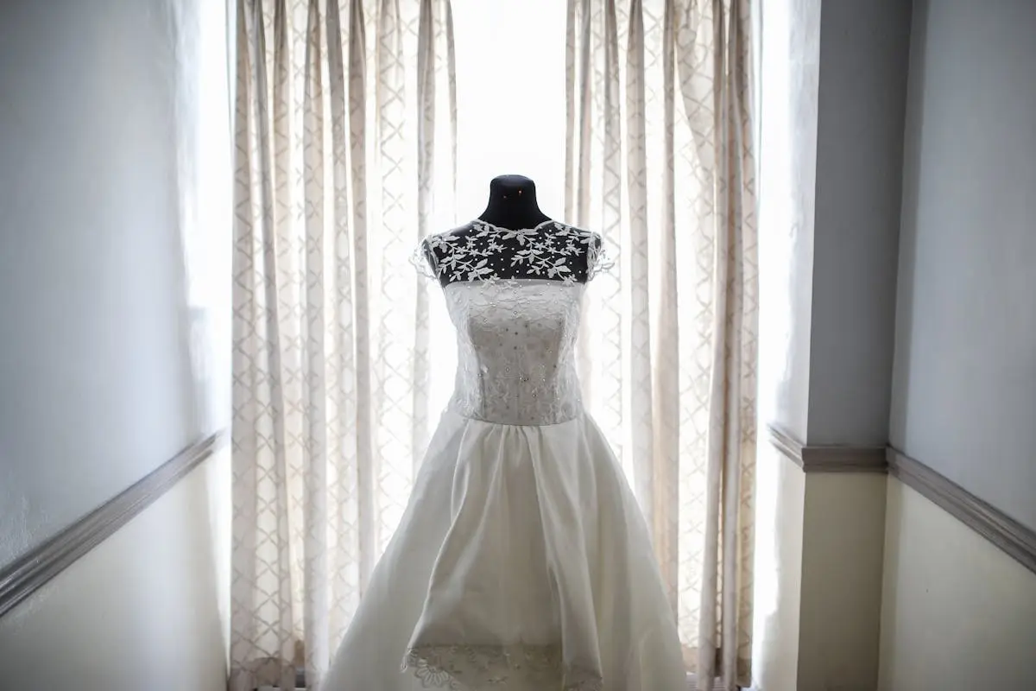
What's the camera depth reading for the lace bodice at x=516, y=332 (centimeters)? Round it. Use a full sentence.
The range from the camera to the lace bodice at x=516, y=332 is 196 centimetres.
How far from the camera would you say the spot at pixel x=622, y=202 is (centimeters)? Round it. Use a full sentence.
The photo places the spot at pixel x=622, y=202 at a depth of 249 centimetres.
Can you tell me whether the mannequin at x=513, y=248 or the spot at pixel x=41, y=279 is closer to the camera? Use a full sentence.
In the comparison between the mannequin at x=513, y=248 and the spot at pixel x=41, y=279, the closer to the camera is the spot at pixel x=41, y=279.
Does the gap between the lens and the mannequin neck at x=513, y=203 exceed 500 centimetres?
no
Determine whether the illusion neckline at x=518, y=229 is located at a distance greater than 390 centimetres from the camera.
no
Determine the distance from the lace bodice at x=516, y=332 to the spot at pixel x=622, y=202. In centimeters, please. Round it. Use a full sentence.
A straight line from the lace bodice at x=516, y=332 to the spot at pixel x=622, y=202 would be 70 centimetres long.
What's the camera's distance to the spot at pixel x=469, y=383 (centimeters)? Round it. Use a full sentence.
The distance from the camera to the spot at pixel x=469, y=383 is 203 centimetres.
